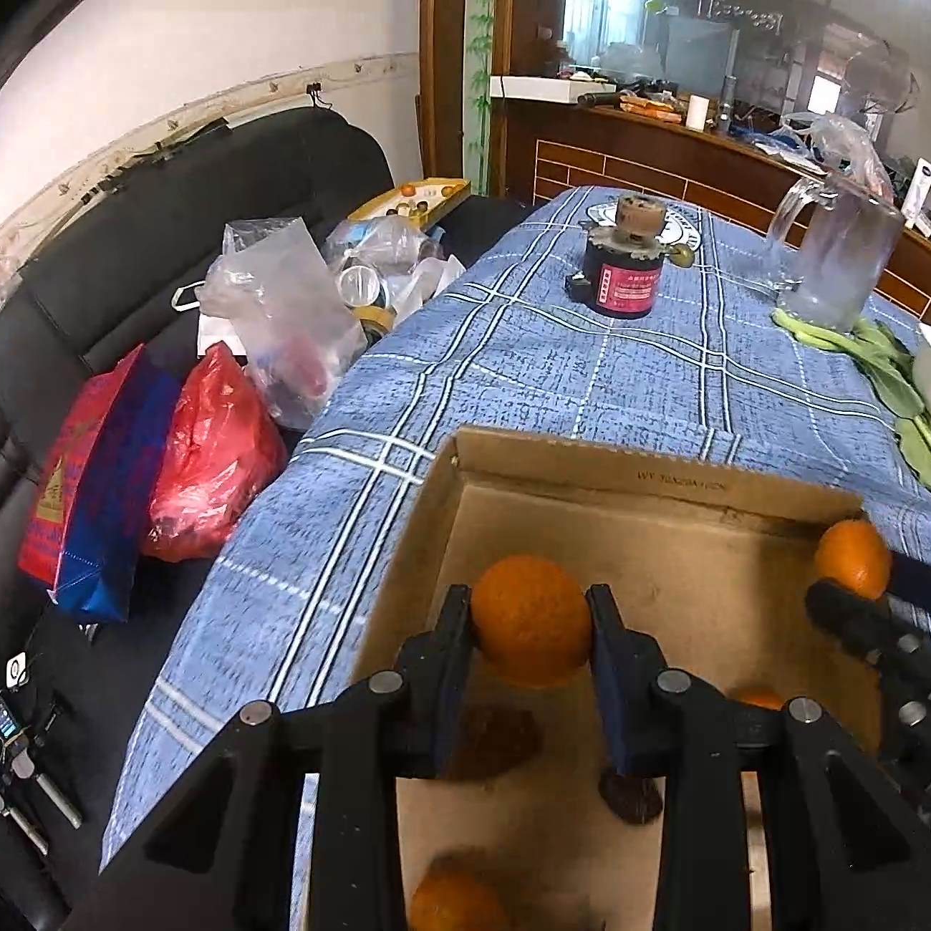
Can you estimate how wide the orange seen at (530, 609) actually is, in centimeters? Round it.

It measures about 3cm.

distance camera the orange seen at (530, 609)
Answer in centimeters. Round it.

The camera is 10cm from the orange seen at (530, 609).

